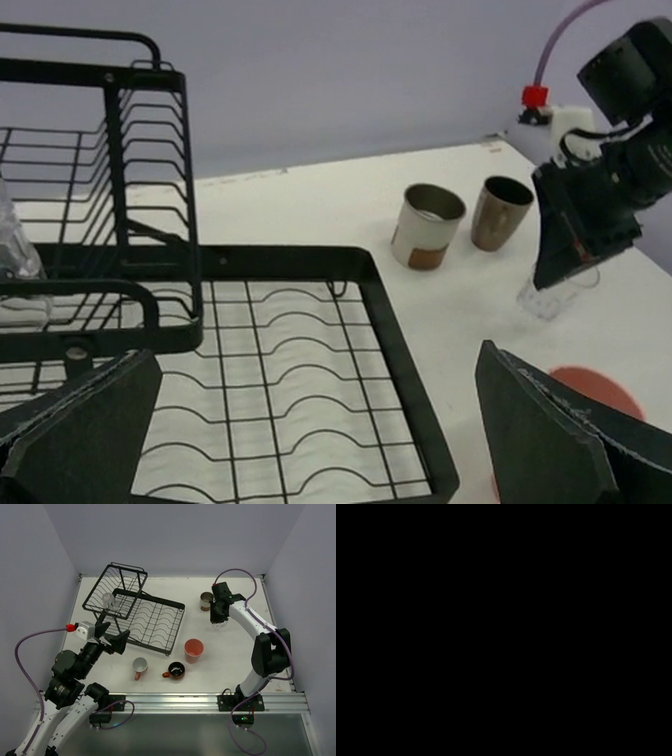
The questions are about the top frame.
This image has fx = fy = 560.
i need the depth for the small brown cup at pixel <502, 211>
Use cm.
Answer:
70.2 centimetres.
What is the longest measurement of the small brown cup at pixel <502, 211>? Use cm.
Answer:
10.0 centimetres.
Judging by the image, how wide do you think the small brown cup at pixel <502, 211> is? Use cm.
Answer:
6.0 centimetres.
